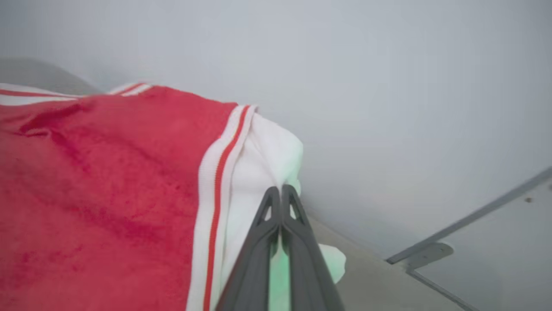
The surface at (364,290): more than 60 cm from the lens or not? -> No
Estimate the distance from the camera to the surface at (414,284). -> 29.5 cm
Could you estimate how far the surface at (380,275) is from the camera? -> 29.4 cm
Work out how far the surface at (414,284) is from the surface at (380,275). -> 5.3 cm
